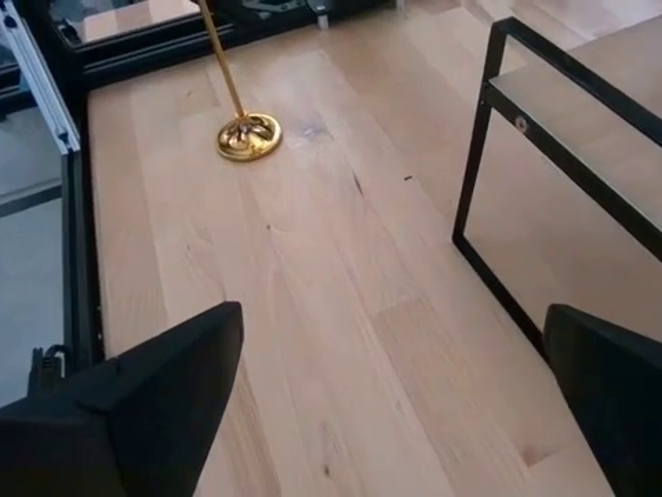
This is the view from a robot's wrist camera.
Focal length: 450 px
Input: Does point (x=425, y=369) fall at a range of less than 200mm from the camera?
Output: no
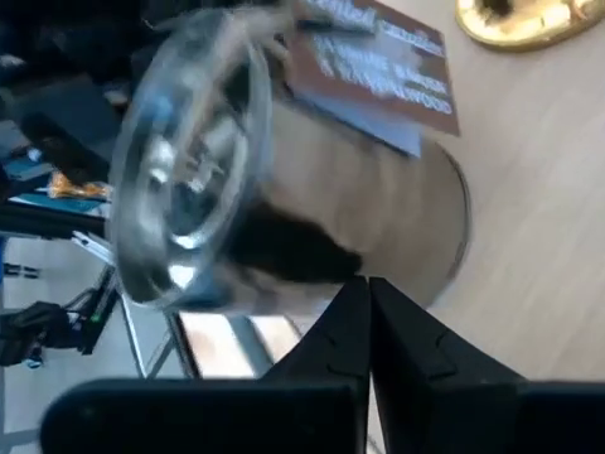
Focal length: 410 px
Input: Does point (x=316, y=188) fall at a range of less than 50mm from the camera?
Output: no
